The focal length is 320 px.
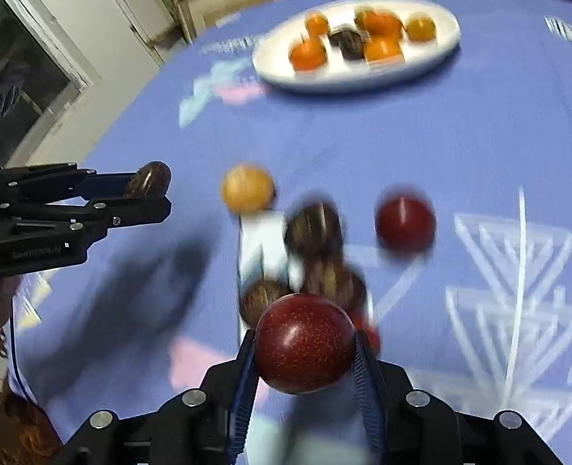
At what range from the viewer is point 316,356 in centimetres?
9.4

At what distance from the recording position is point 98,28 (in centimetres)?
100.6

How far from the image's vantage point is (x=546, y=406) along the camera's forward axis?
10.5 cm

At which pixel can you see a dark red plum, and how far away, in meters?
(304, 343), 0.096 meters

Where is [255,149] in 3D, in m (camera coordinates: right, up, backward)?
(-0.030, 0.081, -0.300)

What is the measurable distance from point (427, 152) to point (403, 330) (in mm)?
138

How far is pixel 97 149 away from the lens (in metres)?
0.496

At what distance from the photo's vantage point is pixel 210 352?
0.204 meters

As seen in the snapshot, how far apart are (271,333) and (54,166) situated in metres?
0.203

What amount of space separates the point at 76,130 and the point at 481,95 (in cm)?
144.1

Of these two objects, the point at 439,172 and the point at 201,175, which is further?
the point at 201,175

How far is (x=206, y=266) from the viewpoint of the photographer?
0.247m

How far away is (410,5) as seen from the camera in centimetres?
33.6

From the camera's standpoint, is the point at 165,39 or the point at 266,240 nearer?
the point at 266,240

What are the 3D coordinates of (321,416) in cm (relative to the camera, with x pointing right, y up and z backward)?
(1.9, -10.3, -15.5)

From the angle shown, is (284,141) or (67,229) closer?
(67,229)

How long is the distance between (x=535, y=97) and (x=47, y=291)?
24.02 inches

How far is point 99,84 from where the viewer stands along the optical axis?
3.715 feet
